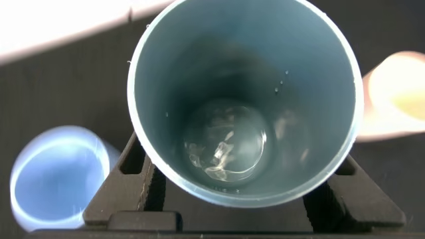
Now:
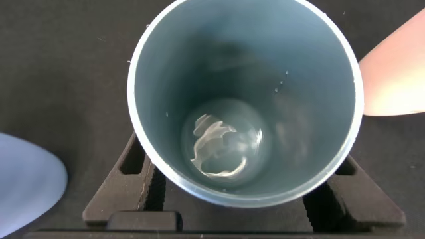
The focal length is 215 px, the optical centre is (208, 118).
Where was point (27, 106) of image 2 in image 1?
[105, 127]
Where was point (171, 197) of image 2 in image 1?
hidden
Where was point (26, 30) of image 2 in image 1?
[104, 75]
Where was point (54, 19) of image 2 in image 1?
[123, 67]
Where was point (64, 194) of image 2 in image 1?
hidden
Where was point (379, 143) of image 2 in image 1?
[356, 158]
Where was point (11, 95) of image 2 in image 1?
[95, 119]
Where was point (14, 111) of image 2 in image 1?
[97, 131]
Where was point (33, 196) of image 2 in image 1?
hidden
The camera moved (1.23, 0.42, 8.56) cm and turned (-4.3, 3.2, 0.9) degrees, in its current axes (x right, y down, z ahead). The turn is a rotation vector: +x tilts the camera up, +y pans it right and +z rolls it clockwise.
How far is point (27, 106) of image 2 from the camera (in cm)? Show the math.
Same point in image 1: (105, 127)
Lens distortion: small
With the camera's turn undone = (105, 127) rotated by (4.3, -3.2, -0.9) degrees = (90, 113)
Shift in x = 90 − 27 = 63 px
Pixels from centre = 90 − 208 = -118 px
Depth = (focal length × move right − pixels from centre × move ahead) ÷ shift = (215 × 1.23 − (-118) × 8.56) ÷ 63 = (264.45 − (-1010.08)) ÷ 63 = 1274.53 ÷ 63 = 20.2 cm
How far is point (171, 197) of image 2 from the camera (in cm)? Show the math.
Same point in image 1: hidden, so can't triangulate
Depth by eye ≈ 18.7 cm
